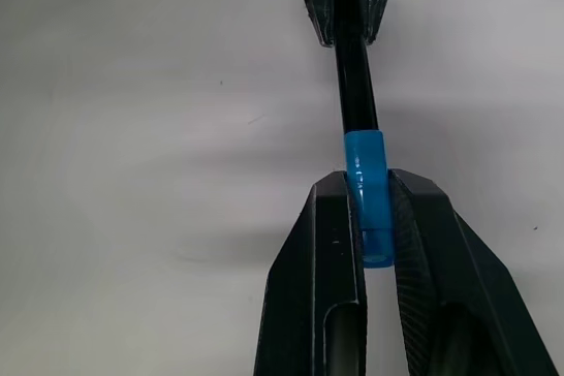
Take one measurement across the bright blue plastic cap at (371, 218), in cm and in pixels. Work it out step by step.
Physical size ~ 3.3 cm
Endpoints: (363, 130), (376, 268)
Apparent size = sqrt((376 - 363)**2 + (268 - 130)**2) = 139 px
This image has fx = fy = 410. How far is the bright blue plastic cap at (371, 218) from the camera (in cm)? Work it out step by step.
Distance from the camera = focal length * physical size / apparent size = 410 * 3.3 / 139 = 9.7 cm
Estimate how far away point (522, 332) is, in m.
0.06
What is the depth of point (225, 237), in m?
0.17
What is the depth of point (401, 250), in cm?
8.1
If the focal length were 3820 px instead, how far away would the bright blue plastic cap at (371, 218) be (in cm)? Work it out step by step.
Distance from the camera = focal length * physical size / apparent size = 3820 * 3.3 / 139 = 90.7 cm
